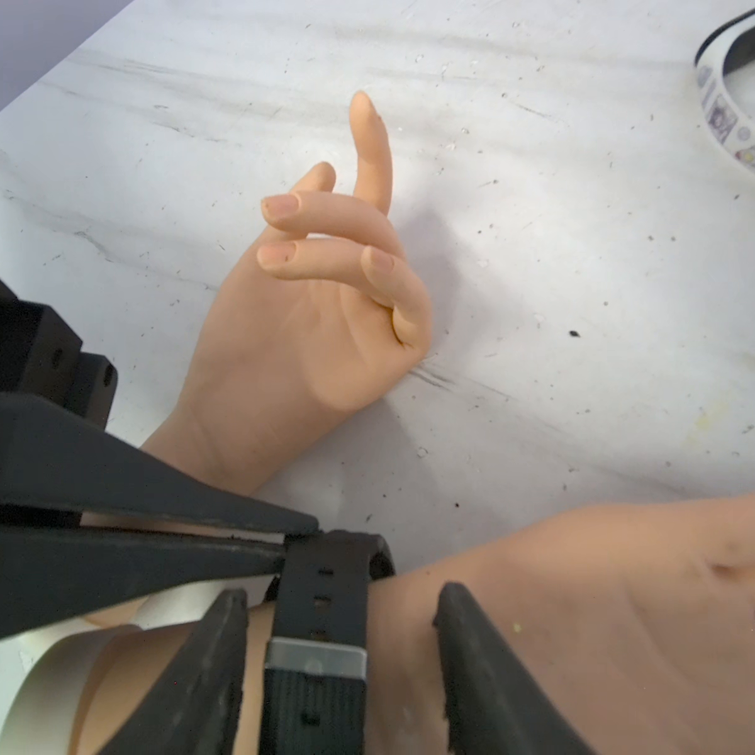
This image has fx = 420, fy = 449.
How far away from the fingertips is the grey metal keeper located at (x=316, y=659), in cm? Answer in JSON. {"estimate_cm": 1.1}
